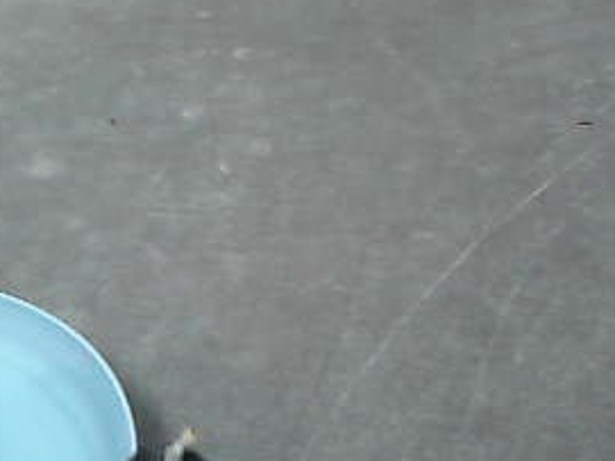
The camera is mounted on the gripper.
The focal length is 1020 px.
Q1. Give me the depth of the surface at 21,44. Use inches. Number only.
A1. 23.4

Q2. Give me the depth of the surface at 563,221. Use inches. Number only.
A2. 16.4

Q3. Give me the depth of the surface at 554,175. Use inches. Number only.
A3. 17.7

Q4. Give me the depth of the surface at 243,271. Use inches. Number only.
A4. 15.2

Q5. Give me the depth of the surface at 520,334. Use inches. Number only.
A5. 14.0

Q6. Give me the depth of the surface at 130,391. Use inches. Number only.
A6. 12.9

